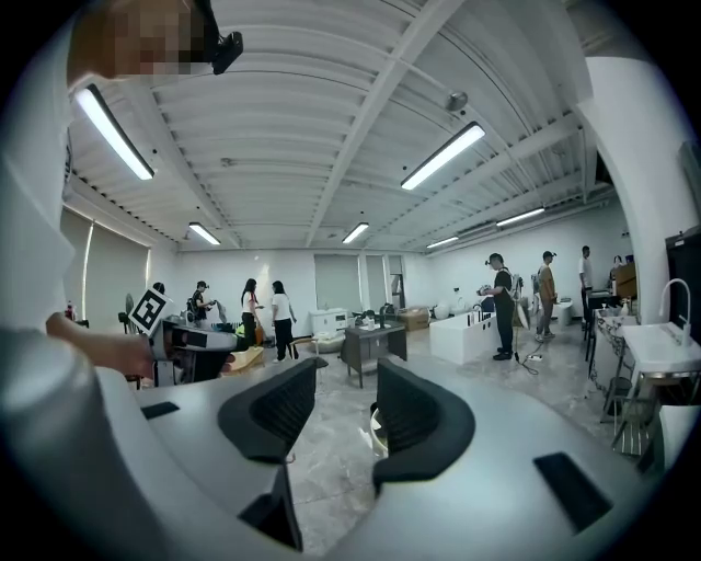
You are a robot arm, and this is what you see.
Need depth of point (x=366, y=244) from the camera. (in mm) 5375mm
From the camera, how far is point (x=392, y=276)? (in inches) 225.4in
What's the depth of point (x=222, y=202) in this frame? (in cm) 225.8cm
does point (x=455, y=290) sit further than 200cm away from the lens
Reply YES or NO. YES
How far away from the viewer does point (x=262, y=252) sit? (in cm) 452.9cm
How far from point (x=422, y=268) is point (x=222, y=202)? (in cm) 632.5cm
